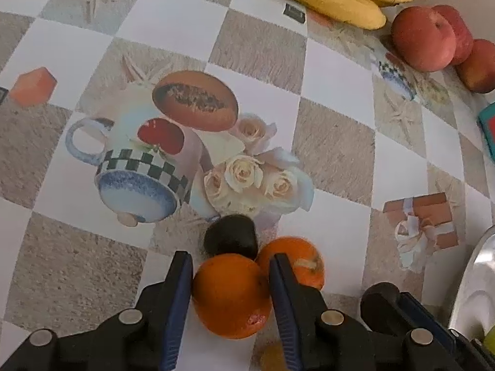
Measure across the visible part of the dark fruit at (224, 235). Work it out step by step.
Real span ≈ 2.5 cm
Endpoints: (205, 234), (256, 238)
Span in pixels = sqrt((256 - 205)^2 + (238 - 234)^2) = 51 px
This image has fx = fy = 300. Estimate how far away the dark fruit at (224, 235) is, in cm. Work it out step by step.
Distance from the camera = focal length * real span / span in pixels = 300 * 2.5 / 51 = 14.7 cm
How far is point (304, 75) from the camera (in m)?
0.205
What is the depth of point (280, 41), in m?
0.209
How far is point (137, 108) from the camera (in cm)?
16.6
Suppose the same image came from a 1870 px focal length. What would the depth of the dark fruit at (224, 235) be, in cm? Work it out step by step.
Distance from the camera = focal length * real span / span in pixels = 1870 * 2.5 / 51 = 91.7 cm
